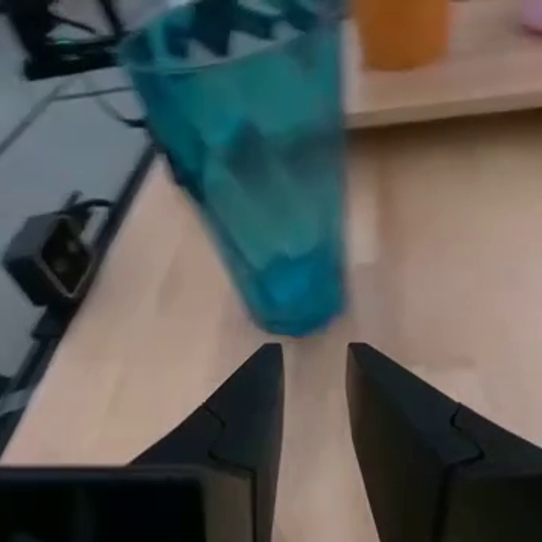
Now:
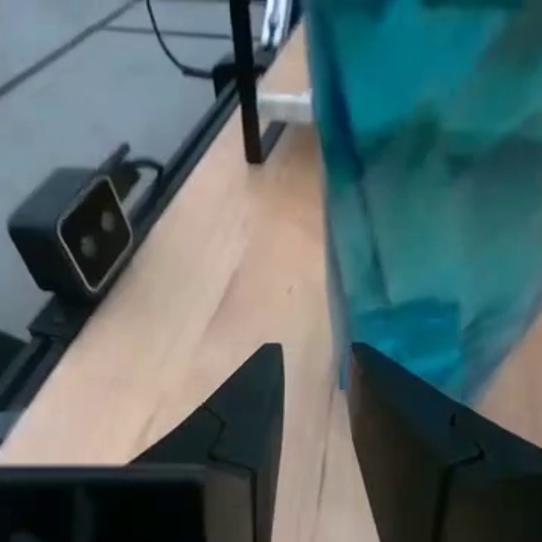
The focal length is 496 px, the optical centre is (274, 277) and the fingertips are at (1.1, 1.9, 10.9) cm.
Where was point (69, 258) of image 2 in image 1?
[50, 274]
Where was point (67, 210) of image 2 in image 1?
[42, 242]
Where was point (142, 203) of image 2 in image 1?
[99, 230]
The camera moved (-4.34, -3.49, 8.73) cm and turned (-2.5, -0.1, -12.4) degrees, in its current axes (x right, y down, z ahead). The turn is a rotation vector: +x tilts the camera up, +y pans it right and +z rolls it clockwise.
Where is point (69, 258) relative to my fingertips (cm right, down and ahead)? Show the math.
Match in image 1: (50, 274)
Lens distortion: small
Corrected for the turn = (50, 274) rotated by (2.5, 0.1, 12.4) degrees = (59, 204)
Parallax in y = 204 - 258 = -54 px
Pixels from centre = 204 - 277 = -73 px
Depth = (focal length · move down - pixels from centre · move ahead) / parallax = (496 · (-3.49) - (-73) · 8.73) / (-54) = (-1731.04 - (-637.29)) / (-54) = -1093.75 / (-54) = 20.3 cm
Right of the camera = (x - centre x) · depth / focal length = (69 - 274) · 20.3 / 496 = -8.4 cm
Down from the camera = (y - centre y) · depth / focal length = (258 - 277) · 20.3 / 496 = -0.8 cm
Offset = (right, down, depth) - fingertips = (-8.4, -0.8, 20.3) - (1.1, 1.9, 10.9) = (-9.5, -2.7, 9.4) cm
If I closed now, would that point be between the fingertips? no
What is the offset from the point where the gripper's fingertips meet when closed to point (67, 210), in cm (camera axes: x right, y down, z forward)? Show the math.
Match in image 1: (42, 242)
Lens distortion: small
Corrected for the turn = (42, 242) rotated by (2.5, 0.1, 12.4) degrees = (57, 171)
Parallax in y = 171 - 210 = -39 px
Pixels from centre = 171 - 277 = -106 px
Depth = (focal length · move down - pixels from centre · move ahead) / parallax = (496 · (-3.49) - (-106) · 8.73) / (-39) = (-1731.04 - (-925.38)) / (-39) = -805.66 / (-39) = 20.7 cm
Right of the camera = (x - centre x) · depth / focal length = (67 - 274) · 20.7 / 496 = -8.6 cm
Down from the camera = (y - centre y) · depth / focal length = (210 - 277) · 20.7 / 496 = -2.8 cm
Offset = (right, down, depth) - fingertips = (-8.6, -2.8, 20.7) - (1.1, 1.9, 10.9) = (-9.7, -4.7, 9.8) cm
If I closed now, would that point be between the fingertips? no
